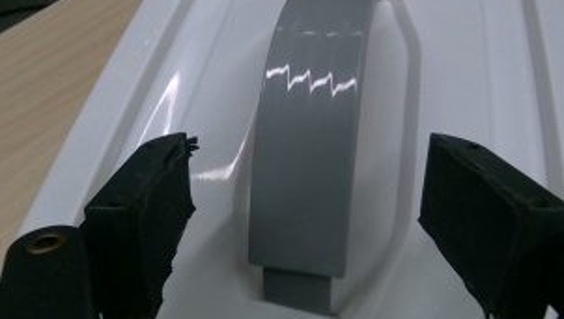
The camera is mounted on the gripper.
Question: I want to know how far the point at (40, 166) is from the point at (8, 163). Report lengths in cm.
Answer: 2.4 centimeters

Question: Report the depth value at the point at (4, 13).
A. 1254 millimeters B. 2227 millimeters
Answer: A.

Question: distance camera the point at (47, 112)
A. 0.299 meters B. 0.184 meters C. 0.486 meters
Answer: A.

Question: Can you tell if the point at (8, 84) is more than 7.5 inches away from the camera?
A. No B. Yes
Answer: B.

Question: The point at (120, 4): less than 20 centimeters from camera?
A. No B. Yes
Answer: A.

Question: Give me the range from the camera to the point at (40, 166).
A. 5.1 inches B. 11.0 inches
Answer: B.

